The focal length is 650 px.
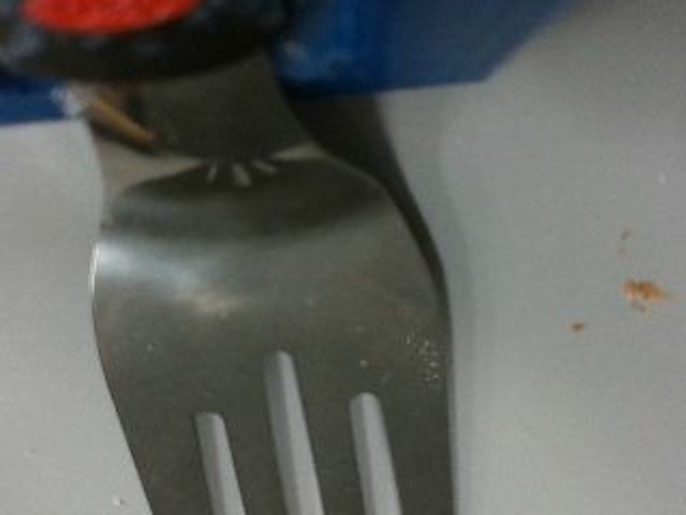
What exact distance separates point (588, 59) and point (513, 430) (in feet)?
0.168

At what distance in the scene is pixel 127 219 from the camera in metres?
0.074

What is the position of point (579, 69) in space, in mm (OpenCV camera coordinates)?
(25, -21, 74)

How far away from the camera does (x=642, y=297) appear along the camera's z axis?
86mm

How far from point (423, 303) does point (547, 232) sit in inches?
0.70

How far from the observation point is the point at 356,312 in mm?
80

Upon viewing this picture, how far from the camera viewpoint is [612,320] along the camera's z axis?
87mm

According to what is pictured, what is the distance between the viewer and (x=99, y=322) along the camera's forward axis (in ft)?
0.261

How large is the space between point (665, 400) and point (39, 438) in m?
0.087

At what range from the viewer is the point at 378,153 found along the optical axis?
77mm

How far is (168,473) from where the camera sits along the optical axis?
0.297 ft

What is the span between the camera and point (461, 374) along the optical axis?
9.0cm

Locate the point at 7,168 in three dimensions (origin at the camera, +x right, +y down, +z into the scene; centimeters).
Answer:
(-4.0, -1.0, 7.6)

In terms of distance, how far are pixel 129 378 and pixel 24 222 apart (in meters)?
0.023

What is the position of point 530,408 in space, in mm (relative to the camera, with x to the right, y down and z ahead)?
(25, 22, 93)

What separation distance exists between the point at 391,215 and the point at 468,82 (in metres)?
0.017

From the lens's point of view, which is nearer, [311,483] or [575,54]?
[575,54]

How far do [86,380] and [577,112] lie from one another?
70 mm

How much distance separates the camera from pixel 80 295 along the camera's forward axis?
8.2cm
